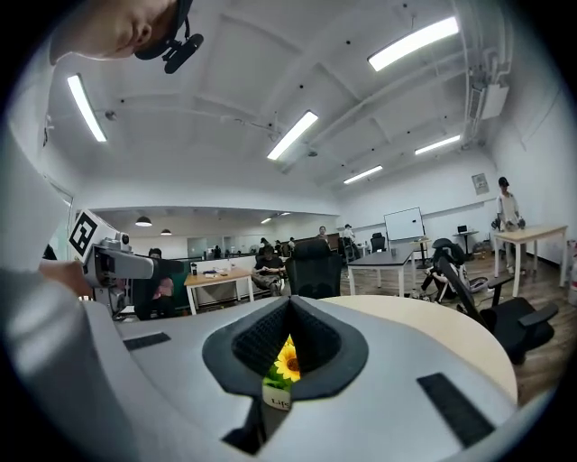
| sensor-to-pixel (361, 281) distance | 10.2 ft |
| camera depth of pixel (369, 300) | 2.4 ft |
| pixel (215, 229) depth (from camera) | 22.7 ft |
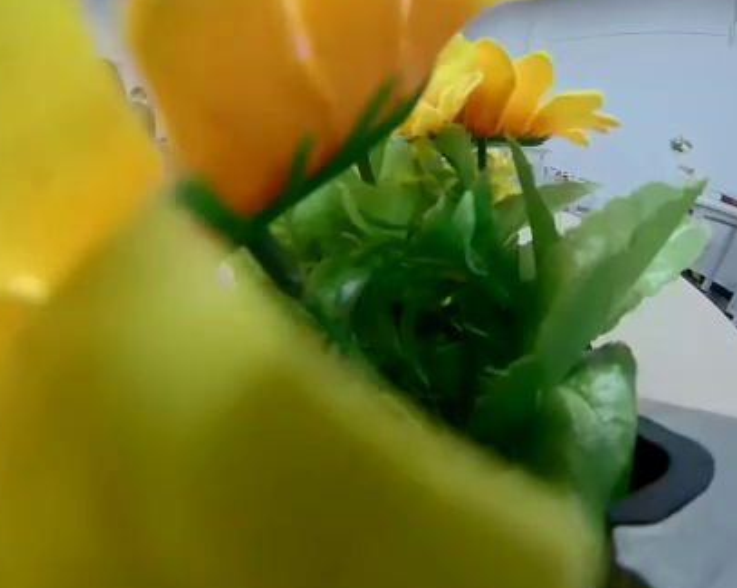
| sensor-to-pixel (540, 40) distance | 7.4 ft |
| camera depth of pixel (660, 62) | 3.5 ft |
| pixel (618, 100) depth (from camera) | 5.4 ft |
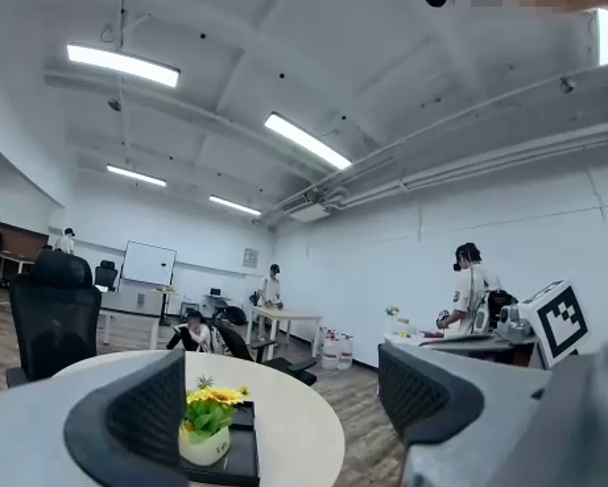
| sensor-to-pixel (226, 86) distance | 7.2 ft |
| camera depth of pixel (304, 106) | 8.9 ft |
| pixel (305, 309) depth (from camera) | 15.2 ft |
